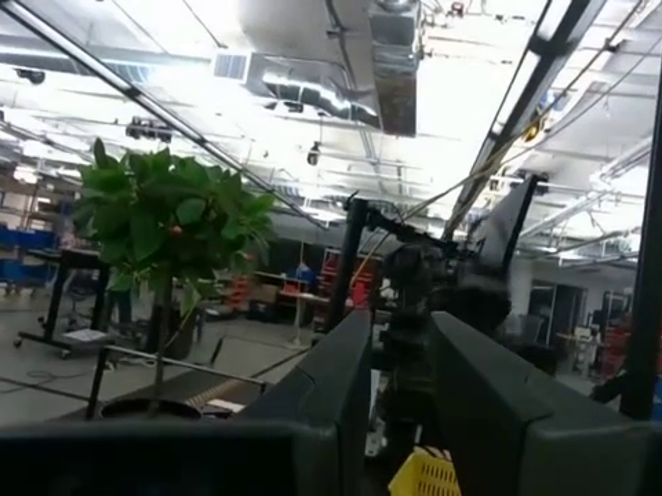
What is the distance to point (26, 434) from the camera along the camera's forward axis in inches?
1.39

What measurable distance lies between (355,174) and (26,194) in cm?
361.0

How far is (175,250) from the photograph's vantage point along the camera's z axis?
60.2cm

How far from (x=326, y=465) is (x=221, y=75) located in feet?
11.875

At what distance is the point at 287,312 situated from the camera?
4964 mm

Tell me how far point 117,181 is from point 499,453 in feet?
1.886

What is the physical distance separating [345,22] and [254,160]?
2.471m

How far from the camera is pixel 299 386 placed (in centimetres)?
6.7

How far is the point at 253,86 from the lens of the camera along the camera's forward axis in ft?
11.193

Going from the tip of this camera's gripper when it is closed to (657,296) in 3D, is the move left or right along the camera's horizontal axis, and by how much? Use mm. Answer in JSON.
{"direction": "right", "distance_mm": 486}

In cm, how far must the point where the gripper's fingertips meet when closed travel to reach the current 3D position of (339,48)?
324.4

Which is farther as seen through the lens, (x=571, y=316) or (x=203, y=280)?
(x=571, y=316)

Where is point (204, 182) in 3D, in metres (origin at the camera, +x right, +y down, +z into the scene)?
(-0.164, -0.086, 0.597)

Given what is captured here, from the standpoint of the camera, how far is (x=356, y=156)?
4835mm

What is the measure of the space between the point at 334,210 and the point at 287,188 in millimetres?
586

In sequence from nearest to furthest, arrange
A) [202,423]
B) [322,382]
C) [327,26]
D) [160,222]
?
1. [202,423]
2. [322,382]
3. [160,222]
4. [327,26]

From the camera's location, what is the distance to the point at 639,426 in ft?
0.118

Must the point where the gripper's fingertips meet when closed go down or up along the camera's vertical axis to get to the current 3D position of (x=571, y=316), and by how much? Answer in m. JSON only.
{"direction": "down", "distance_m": 0.675}

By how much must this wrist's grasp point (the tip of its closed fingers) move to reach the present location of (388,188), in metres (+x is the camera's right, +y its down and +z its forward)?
(0.623, -0.684, 4.821)

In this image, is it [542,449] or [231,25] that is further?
[231,25]

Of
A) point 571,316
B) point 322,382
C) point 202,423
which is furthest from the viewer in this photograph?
point 571,316

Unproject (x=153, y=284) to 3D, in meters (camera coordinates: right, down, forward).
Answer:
(-0.237, 0.049, 0.616)

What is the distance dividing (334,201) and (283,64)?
190.4 centimetres

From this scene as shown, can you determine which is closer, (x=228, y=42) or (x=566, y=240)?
(x=228, y=42)

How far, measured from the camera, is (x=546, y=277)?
4514 mm

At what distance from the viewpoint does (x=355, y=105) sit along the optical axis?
3.601 metres

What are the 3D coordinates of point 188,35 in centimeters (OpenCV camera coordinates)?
(-99.2, -148.9, 318.5)
